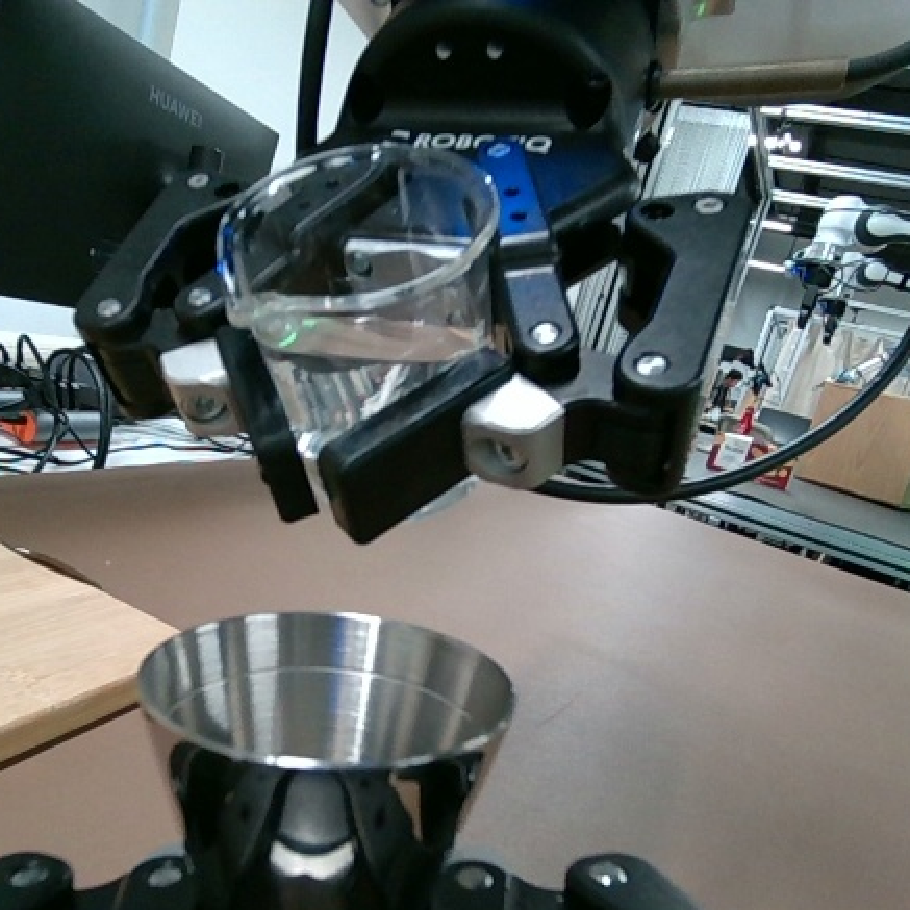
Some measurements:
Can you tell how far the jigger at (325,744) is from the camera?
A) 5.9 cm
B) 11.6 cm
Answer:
B) 11.6 cm
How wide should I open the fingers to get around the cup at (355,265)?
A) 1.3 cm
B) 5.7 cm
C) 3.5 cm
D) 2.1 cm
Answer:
B) 5.7 cm
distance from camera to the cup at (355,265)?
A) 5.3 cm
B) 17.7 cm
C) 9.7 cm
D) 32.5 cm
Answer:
B) 17.7 cm
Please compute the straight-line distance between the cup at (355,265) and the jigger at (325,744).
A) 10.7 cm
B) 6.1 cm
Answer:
A) 10.7 cm
